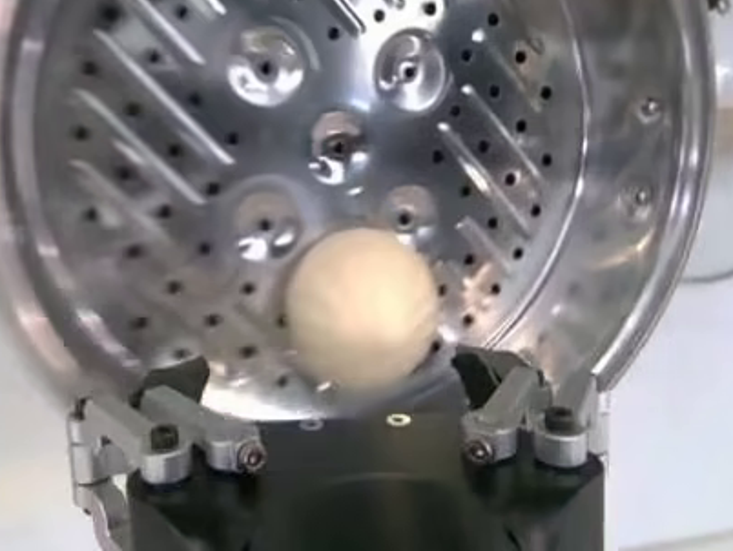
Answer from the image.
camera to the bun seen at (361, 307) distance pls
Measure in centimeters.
The bun seen at (361, 307) is at a depth of 27.0 centimeters.

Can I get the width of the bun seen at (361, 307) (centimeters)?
For the bun seen at (361, 307), the width is 7.2 centimeters.

